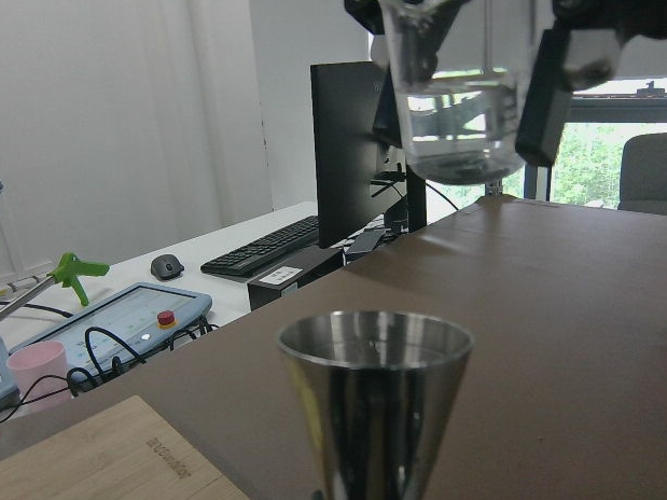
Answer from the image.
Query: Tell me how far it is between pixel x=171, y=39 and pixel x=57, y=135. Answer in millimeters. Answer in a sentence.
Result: The 3D distance between pixel x=171, y=39 and pixel x=57, y=135 comes to 684mm.
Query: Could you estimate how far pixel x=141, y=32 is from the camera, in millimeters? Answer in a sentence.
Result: The depth of pixel x=141, y=32 is 2485mm.
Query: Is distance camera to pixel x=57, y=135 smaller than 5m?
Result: yes
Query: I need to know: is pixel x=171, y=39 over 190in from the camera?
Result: no
